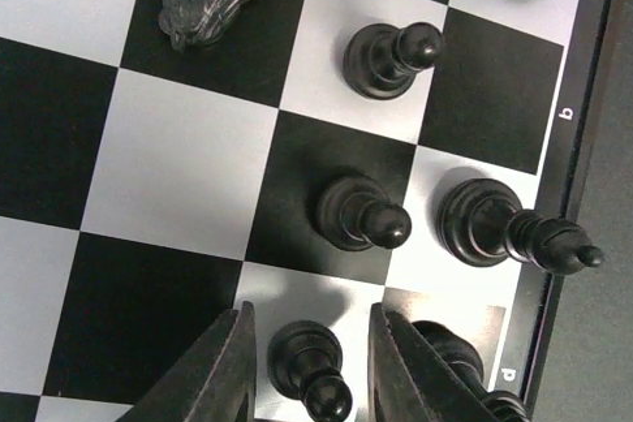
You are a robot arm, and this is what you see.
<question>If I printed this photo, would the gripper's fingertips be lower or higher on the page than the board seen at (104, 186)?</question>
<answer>Lower.</answer>
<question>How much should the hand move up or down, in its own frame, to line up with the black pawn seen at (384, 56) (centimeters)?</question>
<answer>Up: 4.7 cm.</answer>
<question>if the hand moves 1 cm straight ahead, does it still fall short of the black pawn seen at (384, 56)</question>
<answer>Yes.</answer>
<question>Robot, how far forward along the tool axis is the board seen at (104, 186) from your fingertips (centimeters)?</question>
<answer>1.2 cm.</answer>
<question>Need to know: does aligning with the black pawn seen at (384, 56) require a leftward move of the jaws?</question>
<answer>No.</answer>
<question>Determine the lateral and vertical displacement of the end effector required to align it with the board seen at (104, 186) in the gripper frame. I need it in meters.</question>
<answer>Left: 0.040 m, up: 0.025 m.</answer>
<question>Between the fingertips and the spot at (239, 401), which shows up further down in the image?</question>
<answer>The spot at (239, 401).</answer>
